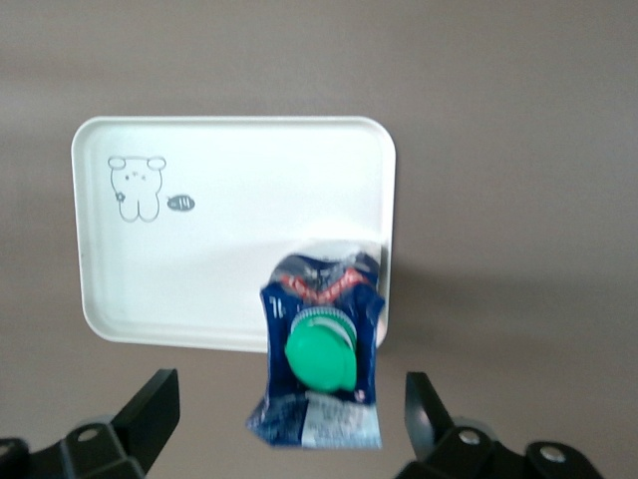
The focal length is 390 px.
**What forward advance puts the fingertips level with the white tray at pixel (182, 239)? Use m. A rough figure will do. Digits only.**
0.22

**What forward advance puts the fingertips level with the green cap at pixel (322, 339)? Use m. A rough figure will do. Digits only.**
0.03

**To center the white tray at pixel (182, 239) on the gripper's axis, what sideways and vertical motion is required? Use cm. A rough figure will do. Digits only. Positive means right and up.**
-12, 4

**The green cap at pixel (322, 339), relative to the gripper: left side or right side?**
right

